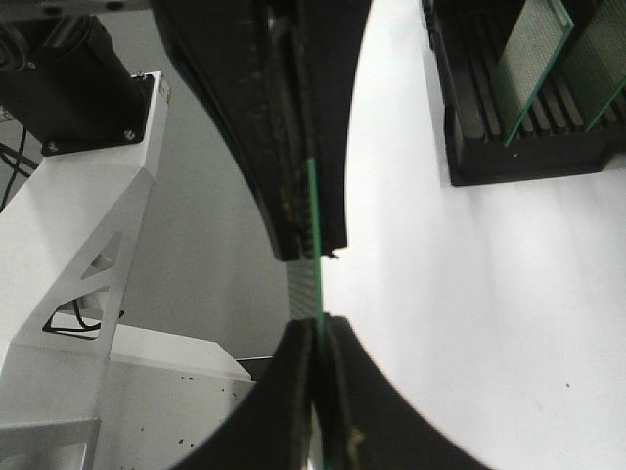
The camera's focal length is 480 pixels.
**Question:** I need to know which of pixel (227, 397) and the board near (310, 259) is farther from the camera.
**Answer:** Pixel (227, 397).

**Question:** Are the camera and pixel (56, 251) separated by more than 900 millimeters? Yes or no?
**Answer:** No.

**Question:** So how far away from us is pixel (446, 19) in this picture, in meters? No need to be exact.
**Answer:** Roughly 0.38 meters.

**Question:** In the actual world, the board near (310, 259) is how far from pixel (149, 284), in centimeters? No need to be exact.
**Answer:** Roughly 122 centimeters.

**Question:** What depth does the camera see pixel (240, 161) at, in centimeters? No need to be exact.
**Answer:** Roughly 12 centimeters.

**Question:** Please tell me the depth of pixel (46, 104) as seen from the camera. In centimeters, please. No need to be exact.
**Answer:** Roughly 37 centimeters.

